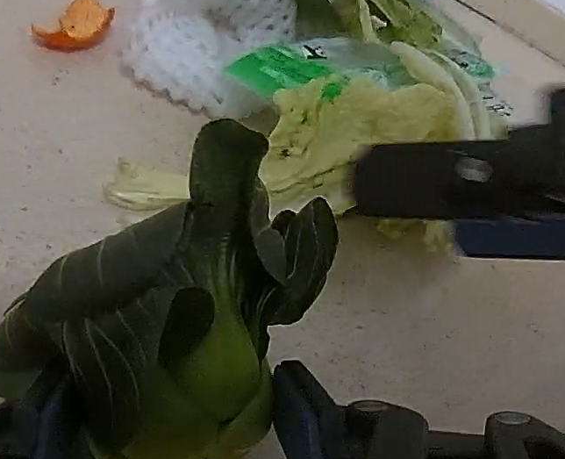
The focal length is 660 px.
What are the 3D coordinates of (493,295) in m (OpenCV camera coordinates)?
(0.097, 0.030, 0.288)

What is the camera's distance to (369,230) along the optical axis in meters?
0.29

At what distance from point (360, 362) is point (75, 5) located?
0.22 meters

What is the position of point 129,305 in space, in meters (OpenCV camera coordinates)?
(-0.026, 0.013, 0.111)

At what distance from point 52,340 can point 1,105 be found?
7.05 inches

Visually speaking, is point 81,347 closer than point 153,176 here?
Yes

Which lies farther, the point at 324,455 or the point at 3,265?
the point at 3,265

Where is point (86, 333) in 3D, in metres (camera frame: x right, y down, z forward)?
(-0.035, 0.019, 0.113)

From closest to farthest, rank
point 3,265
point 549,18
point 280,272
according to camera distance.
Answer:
point 280,272 < point 3,265 < point 549,18

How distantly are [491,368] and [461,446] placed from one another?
17.6 cm

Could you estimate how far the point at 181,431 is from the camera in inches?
4.59

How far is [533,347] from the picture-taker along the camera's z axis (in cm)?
27.6

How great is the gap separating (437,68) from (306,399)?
187 millimetres

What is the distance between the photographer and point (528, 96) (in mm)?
461

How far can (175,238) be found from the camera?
11.2 centimetres

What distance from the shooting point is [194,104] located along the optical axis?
29.9cm

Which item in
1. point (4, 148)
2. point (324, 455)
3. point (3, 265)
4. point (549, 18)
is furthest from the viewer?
point (549, 18)

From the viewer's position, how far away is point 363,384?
9.10 inches

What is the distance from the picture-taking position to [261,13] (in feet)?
1.02

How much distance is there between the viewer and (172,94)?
0.975 feet

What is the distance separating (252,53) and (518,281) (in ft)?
0.54

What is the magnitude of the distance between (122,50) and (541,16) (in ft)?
1.27
